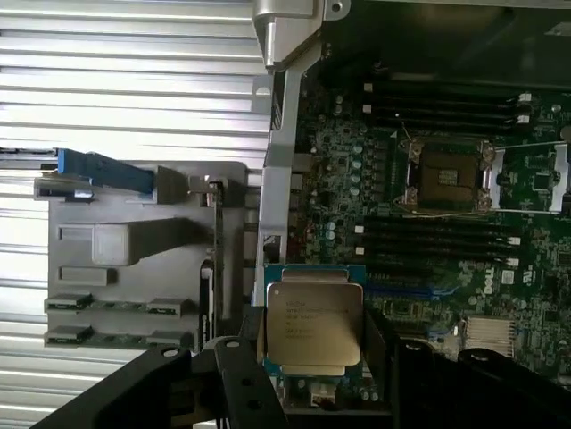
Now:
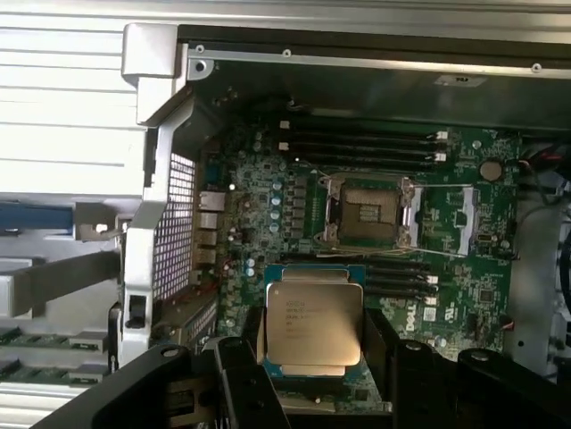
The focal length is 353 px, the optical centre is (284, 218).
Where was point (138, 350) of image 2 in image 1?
hidden
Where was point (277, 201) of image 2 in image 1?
[359, 164]
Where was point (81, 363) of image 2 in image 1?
[155, 329]
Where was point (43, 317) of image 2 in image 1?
[115, 284]
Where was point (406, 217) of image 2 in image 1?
[486, 180]
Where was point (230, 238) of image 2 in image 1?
[311, 201]
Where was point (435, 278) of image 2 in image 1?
[518, 239]
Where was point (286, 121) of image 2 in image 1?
[370, 83]
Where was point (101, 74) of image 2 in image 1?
[174, 40]
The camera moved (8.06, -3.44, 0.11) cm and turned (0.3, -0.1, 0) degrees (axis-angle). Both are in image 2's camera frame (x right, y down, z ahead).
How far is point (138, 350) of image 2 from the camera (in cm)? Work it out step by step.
Match in image 1: hidden, so can't triangulate
Estimated depth ≈ 20.7 cm
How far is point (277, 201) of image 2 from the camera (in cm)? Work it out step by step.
Match in image 1: (359, 164)
Lens distortion: small
With the camera's turn undone = (359, 164) rotated by (-0.3, 0.1, 0) degrees = (360, 166)
Shift in x = 360 − 277 = 83 px
Pixels from centre = 360 − 284 = 76 px
Depth = (focal length × move right − pixels from centre × move ahead) / shift = (353 × 8.06 − 76 × 0.11) / 83 = (2845.18 − 8.36) / 83 = 2836.82 / 83 = 34.2 cm
